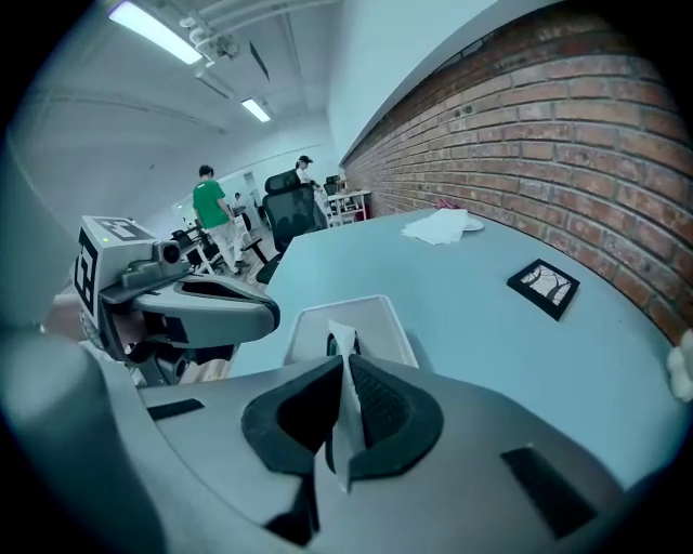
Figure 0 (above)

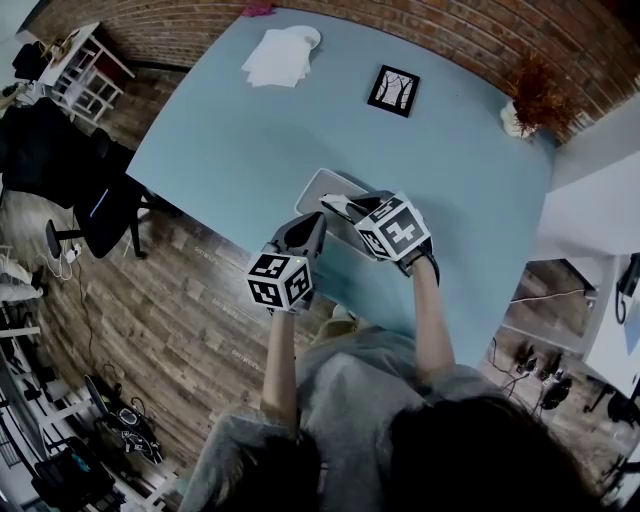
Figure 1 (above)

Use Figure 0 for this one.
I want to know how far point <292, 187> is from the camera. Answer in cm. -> Point <292, 187> sits about 129 centimetres away.
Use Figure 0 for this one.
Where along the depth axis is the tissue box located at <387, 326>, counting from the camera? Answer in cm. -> About 16 centimetres.
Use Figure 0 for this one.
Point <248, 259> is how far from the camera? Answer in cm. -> Approximately 300 centimetres.
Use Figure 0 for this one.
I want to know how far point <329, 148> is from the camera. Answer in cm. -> Looks like 364 centimetres.
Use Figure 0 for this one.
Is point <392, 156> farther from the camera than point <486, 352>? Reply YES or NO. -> YES
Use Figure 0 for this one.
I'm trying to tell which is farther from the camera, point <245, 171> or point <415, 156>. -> Point <245, 171>, I'd say.
